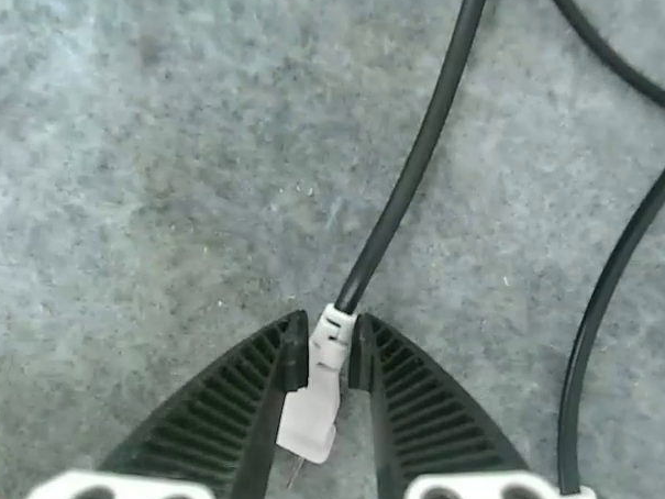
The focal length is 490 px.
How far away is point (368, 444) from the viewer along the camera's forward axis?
0.454 feet

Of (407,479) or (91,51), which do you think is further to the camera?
(91,51)

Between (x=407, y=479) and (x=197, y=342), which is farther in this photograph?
(x=197, y=342)

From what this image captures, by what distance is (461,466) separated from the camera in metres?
0.082

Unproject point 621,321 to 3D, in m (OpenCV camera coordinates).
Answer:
(0.076, 0.019, 0.128)

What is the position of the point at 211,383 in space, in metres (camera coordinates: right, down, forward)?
(-0.024, 0.027, 0.100)

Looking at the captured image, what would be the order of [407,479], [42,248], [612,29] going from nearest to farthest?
[407,479] → [612,29] → [42,248]

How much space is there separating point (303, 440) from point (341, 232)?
0.183ft

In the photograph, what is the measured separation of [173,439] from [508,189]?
0.098m

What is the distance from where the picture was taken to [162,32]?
138mm

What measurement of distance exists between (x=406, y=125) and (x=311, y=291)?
0.170ft

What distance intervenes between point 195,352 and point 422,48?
10.4 cm

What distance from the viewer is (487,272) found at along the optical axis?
0.131 m

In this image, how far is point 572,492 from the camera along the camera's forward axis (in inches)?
5.16

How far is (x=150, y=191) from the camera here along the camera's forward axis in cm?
14.1

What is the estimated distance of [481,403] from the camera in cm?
13.4

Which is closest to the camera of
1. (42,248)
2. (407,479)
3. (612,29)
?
(407,479)

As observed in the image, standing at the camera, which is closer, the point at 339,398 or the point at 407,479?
the point at 407,479

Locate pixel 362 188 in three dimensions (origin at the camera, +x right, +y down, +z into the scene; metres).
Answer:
(0.008, -0.017, 0.134)

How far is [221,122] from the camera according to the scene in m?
0.137

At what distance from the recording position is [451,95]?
129 mm

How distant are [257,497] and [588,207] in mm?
104
